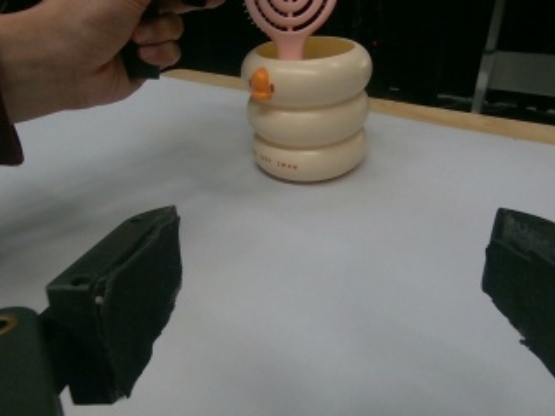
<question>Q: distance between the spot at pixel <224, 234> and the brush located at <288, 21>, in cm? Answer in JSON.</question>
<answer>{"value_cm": 16.3}</answer>
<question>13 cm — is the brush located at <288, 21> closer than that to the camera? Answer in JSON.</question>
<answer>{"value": false}</answer>
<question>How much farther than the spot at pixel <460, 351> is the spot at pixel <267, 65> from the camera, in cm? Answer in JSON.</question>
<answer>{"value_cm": 9.2}</answer>
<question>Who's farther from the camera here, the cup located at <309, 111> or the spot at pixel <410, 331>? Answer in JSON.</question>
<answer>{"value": "cup located at <309, 111>"}</answer>
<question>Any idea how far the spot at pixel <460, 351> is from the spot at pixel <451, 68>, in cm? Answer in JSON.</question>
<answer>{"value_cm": 167.6}</answer>
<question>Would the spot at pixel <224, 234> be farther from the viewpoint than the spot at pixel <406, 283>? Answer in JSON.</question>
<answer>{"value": true}</answer>
